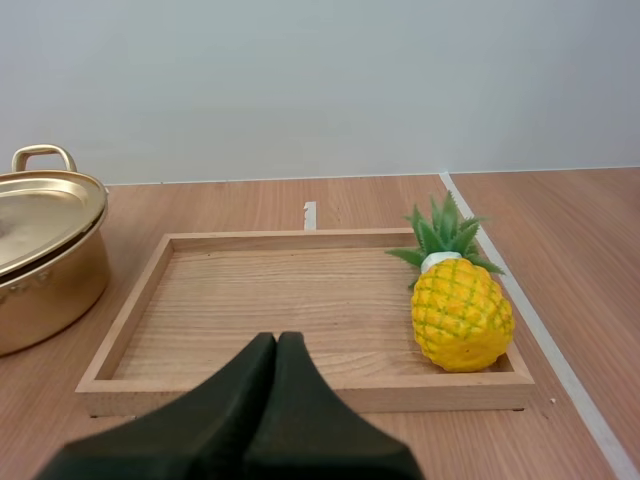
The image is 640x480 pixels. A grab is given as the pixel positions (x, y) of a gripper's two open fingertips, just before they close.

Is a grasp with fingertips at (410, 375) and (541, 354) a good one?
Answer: No

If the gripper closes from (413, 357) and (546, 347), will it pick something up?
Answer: No

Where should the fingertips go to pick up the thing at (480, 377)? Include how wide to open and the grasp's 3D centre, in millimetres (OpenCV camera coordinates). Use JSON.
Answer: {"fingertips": [[402, 330], [525, 337]], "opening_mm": 71, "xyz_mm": [83, 53, 228]}

